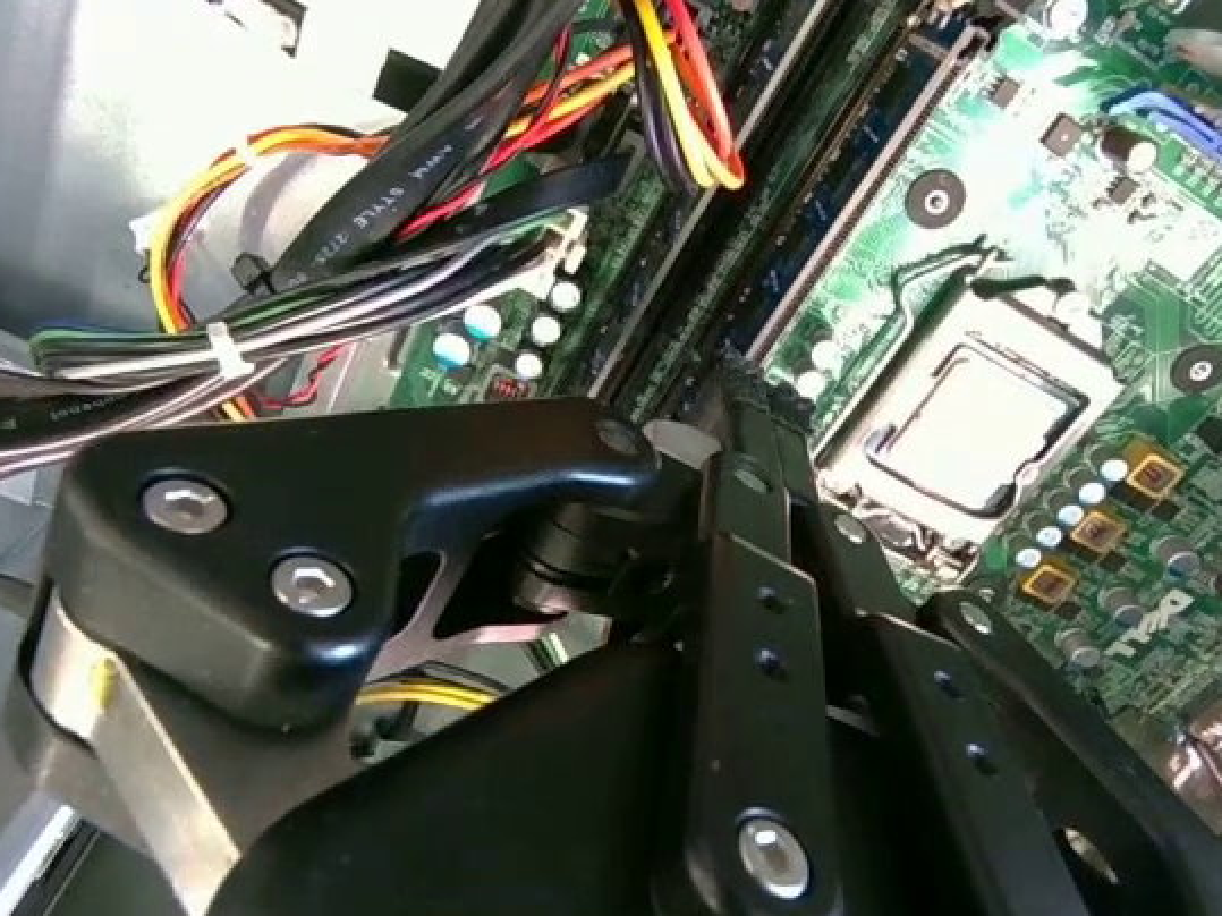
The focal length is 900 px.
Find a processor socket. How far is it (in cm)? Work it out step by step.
Position in the image: (994, 391)
Endpoints: (888, 508), (1053, 321)
Span in the image = √((1053 - 888)² + (508 - 321)²) = 249 px
Real span ≈ 5.5 cm
Depth = focal length × real span / span in the image = 900 × 5.5 / 249 = 19.9 cm
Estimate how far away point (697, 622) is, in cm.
8.8
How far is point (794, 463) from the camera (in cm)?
14.0
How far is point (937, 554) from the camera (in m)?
0.223
